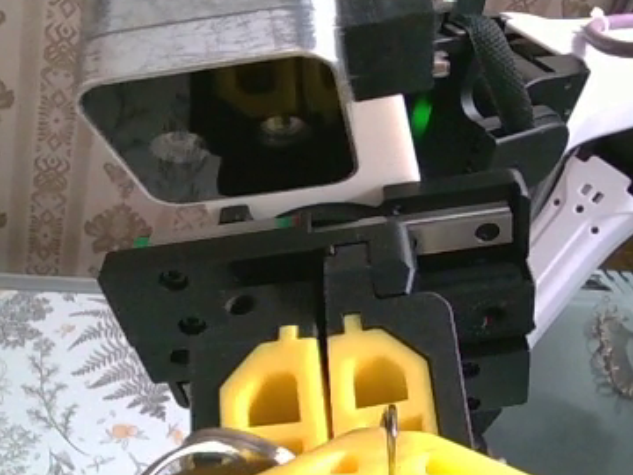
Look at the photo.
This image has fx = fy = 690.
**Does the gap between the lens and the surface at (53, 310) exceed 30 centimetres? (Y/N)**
Y

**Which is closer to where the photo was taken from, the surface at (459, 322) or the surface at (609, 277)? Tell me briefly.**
The surface at (459, 322).

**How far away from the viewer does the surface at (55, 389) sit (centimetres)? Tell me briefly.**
The surface at (55, 389) sits about 60 centimetres away.

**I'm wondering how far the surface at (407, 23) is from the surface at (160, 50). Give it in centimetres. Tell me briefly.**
Somewhere around 4 centimetres.

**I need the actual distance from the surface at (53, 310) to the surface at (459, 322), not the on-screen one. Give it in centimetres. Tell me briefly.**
Close to 57 centimetres.

